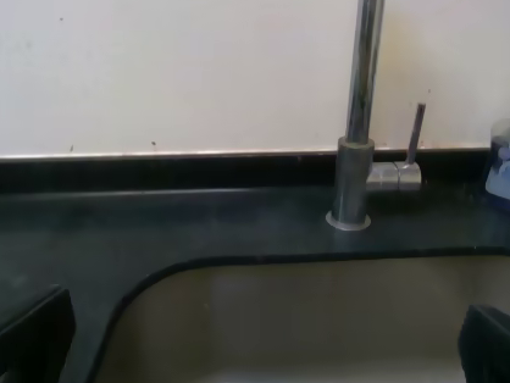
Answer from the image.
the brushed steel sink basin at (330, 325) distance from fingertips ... 34.3 cm
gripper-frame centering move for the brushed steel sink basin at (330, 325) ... 6.1 cm to the right, then 25.5 cm down
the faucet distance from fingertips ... 32.6 cm
